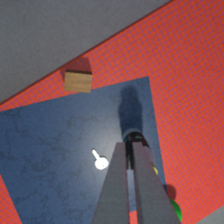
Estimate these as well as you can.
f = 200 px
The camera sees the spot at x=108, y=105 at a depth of 39.7 cm.
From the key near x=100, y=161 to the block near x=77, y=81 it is 18.6 cm.
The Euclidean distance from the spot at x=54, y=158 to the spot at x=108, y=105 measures 15.5 cm.
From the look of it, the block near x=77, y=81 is 34.3 cm from the camera.
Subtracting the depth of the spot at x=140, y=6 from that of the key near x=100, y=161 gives -50.5 cm.
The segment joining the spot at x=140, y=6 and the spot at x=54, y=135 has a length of 84.2 cm.
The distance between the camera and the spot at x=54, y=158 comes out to 42.8 cm.
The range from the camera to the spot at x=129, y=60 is 36.5 cm.
